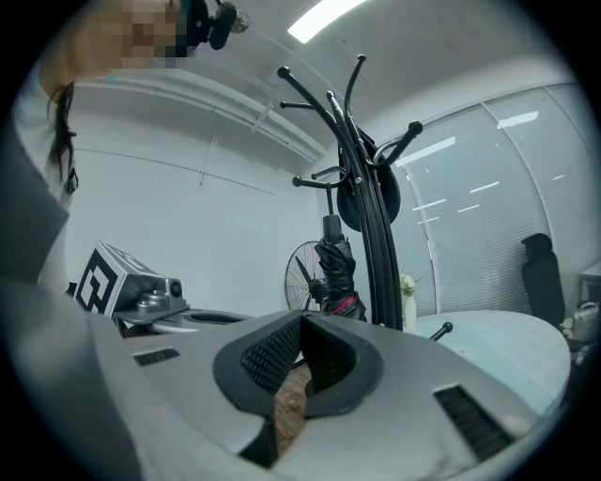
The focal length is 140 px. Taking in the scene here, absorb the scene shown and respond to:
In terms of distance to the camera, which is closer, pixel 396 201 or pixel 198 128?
pixel 396 201

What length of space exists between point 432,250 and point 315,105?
130.4 cm

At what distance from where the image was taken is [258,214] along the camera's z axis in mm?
1562

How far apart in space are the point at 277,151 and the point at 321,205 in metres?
1.147

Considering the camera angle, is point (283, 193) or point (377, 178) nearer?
point (377, 178)

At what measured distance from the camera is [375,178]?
240 millimetres

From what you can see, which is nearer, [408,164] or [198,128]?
[408,164]

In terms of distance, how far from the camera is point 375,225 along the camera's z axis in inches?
8.60

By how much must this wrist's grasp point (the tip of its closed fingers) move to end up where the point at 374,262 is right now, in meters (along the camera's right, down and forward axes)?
(0.123, -0.012, 0.104)

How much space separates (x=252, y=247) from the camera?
4.610 ft

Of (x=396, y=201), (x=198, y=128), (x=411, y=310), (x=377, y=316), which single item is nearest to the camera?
(x=377, y=316)

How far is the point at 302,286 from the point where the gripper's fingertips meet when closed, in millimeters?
1223

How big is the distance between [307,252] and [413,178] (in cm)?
120.9

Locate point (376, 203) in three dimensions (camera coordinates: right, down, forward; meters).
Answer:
(0.129, -0.058, 0.226)

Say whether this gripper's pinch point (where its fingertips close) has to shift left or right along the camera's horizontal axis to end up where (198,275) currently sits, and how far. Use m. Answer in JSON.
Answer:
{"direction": "left", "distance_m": 0.851}

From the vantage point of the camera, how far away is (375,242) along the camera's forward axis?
21.4 centimetres

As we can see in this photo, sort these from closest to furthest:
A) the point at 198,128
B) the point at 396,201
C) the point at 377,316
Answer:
the point at 377,316 < the point at 396,201 < the point at 198,128

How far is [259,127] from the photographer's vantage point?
4.537 feet

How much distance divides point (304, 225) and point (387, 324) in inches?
72.29

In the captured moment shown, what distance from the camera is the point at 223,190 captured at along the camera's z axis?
1340mm

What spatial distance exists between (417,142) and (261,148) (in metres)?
1.938

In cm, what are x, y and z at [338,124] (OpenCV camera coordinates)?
(9.2, -28.1, 29.3)

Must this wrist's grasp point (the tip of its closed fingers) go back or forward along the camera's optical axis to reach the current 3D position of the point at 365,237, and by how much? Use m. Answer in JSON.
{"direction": "forward", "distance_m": 0.126}

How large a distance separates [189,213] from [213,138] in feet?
3.374

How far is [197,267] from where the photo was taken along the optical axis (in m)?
1.016

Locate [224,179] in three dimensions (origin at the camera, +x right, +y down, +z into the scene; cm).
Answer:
(-83.5, -61.9, 136.7)

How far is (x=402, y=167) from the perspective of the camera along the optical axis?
44.49 inches
